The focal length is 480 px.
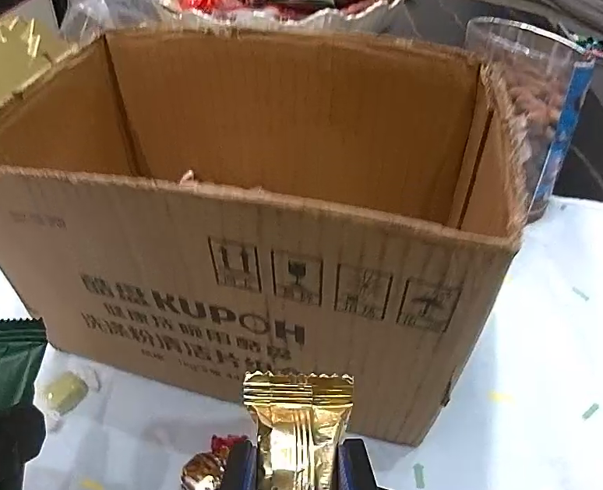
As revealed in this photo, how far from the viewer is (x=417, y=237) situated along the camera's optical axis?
12.9cm

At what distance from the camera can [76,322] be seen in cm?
23.0

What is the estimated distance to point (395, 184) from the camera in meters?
0.290

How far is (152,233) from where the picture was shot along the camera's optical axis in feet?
0.520

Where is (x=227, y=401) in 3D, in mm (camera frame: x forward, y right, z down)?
(249, -40, 84)

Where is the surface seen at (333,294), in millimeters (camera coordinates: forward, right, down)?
(155, 10, 16)

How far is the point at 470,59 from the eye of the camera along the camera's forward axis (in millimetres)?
223

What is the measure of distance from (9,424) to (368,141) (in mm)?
232

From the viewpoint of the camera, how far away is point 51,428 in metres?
0.234

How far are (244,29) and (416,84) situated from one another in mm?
98

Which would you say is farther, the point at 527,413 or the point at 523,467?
the point at 527,413

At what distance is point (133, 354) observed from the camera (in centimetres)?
23.6

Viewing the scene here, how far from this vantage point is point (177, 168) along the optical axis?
0.330 metres

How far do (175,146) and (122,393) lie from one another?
166 mm

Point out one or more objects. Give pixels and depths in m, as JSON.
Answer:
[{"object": "gold packet", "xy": [295, 474], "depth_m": 0.104}]

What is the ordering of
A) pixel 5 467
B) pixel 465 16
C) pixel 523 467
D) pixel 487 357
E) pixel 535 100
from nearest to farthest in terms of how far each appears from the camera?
pixel 5 467
pixel 523 467
pixel 487 357
pixel 535 100
pixel 465 16

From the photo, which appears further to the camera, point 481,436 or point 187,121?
point 187,121

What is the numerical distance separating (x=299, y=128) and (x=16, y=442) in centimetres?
22.5
